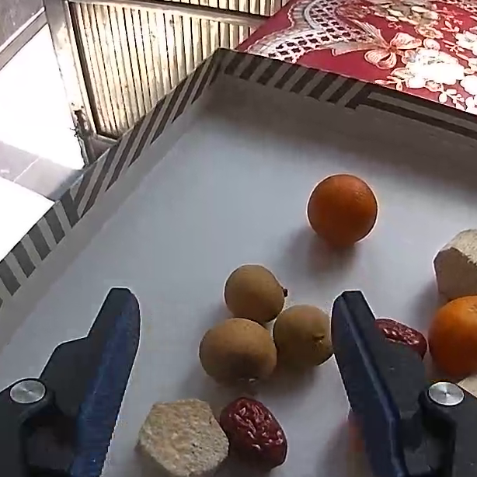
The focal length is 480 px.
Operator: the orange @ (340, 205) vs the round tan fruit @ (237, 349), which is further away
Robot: orange
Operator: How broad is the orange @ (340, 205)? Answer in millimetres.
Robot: 33
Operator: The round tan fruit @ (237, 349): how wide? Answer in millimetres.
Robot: 28
